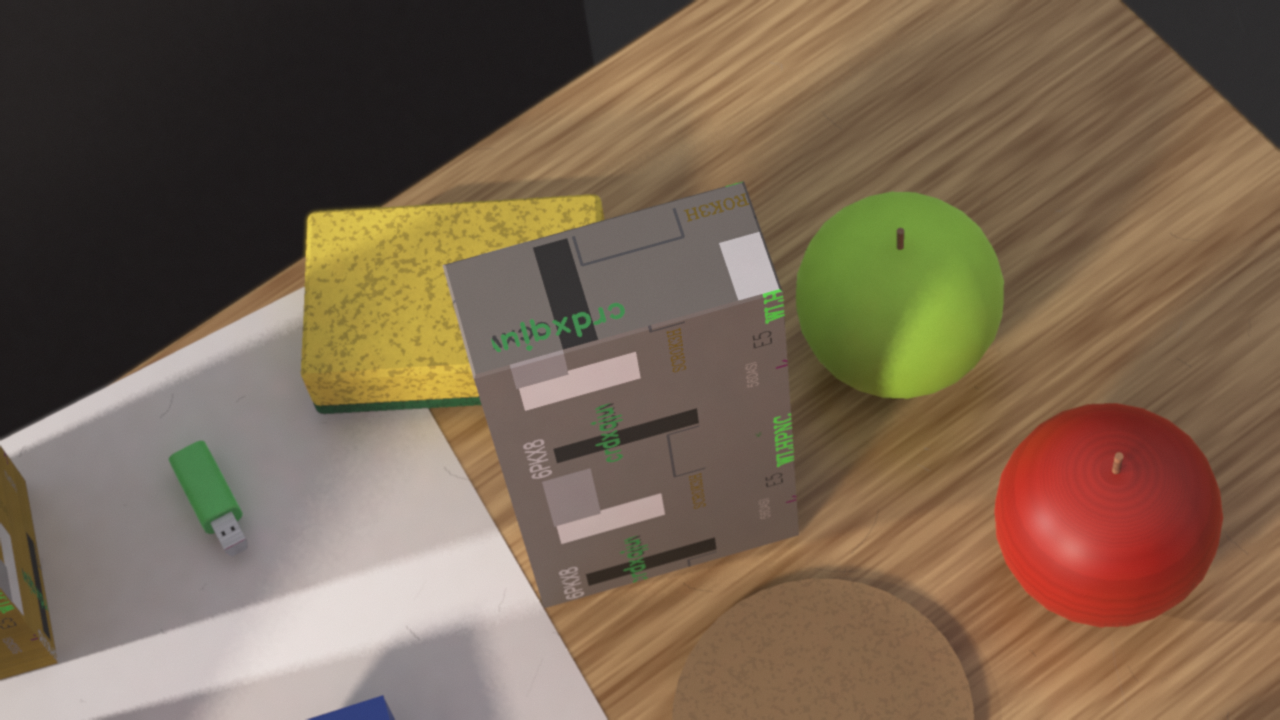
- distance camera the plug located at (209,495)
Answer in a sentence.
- I'd say 85.9 centimeters.
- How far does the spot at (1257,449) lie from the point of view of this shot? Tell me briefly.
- Roughly 84.8 centimeters.
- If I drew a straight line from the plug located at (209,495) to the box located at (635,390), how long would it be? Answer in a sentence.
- It comes to 20.0 centimeters.
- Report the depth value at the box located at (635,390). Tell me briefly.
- 72.6 centimeters.
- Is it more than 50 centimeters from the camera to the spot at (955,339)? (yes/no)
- yes
